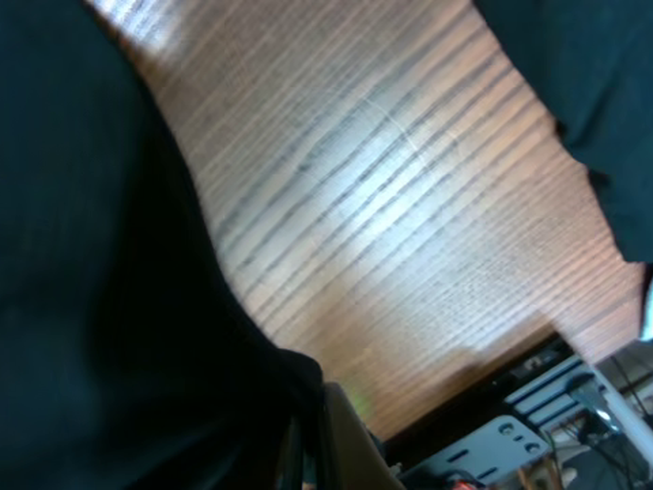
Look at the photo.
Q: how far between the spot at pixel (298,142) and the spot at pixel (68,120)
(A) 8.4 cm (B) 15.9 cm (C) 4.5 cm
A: (A)
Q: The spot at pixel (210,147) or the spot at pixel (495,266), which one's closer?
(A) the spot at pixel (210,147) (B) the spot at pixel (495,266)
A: (A)
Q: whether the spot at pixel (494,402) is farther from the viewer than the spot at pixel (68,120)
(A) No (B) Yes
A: (B)
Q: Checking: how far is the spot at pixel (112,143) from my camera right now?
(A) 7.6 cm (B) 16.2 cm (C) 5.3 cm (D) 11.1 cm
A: (B)
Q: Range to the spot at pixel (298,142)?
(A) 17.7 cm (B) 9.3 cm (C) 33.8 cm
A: (A)
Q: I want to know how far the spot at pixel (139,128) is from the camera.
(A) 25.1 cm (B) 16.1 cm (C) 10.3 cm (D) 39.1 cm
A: (B)
